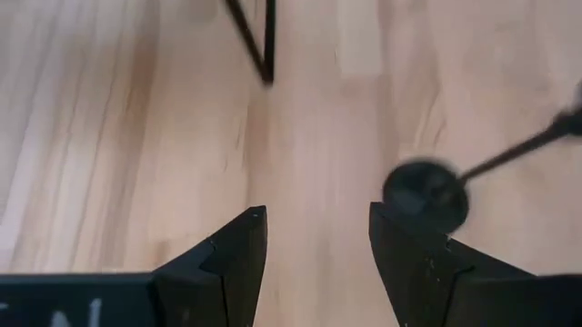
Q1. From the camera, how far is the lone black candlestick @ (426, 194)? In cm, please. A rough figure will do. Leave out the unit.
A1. 25

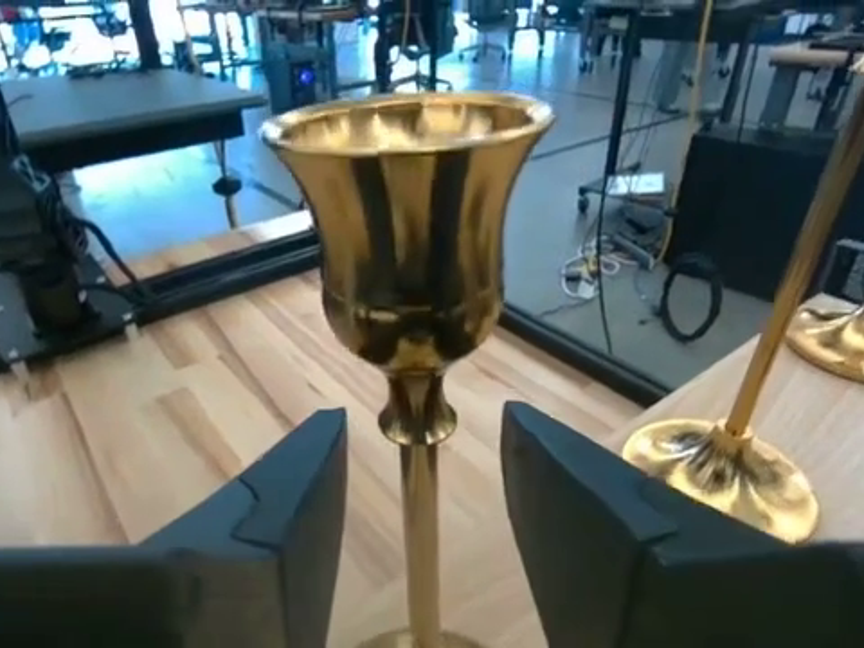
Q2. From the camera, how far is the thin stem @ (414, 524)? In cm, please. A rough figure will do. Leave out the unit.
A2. 10

